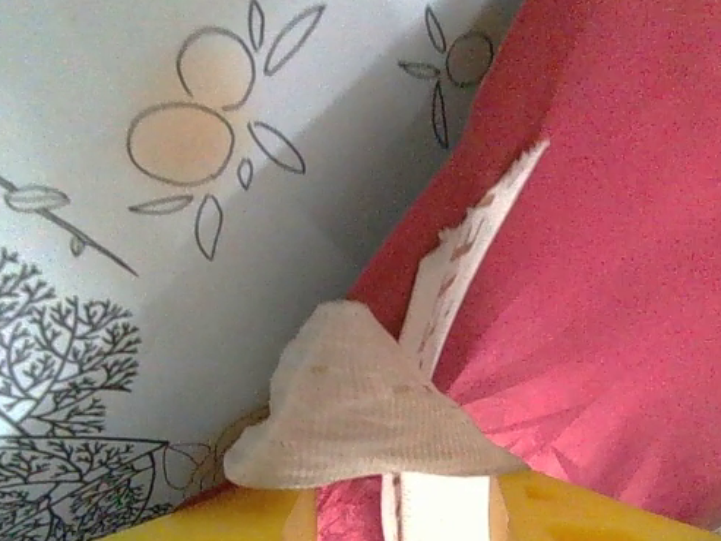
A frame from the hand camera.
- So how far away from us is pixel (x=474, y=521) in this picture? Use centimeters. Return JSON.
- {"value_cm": 12.1}
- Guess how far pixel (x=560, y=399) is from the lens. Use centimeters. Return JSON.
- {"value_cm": 13.5}
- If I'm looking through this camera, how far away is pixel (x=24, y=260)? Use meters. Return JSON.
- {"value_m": 0.071}
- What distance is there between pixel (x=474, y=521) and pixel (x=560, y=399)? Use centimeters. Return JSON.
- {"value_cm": 3.6}
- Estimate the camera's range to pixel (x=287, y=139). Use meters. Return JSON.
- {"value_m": 0.078}
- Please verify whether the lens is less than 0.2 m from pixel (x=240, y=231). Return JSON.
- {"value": true}
